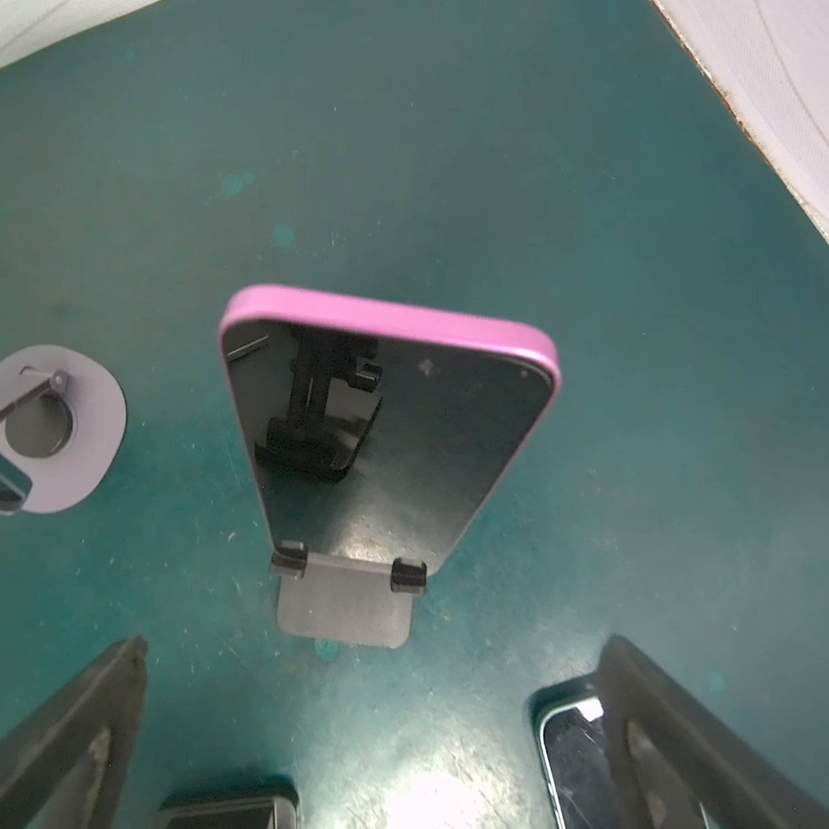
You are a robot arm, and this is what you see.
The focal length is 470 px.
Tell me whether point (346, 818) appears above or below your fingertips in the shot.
Below
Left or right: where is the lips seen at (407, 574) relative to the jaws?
right
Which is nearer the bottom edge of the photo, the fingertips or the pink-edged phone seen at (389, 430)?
The fingertips
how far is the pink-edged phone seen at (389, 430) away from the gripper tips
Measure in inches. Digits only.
1.9
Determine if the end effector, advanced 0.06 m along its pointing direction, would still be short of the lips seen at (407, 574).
Yes
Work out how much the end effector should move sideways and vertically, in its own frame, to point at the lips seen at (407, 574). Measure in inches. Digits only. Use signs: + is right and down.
(0.7, 2.7)
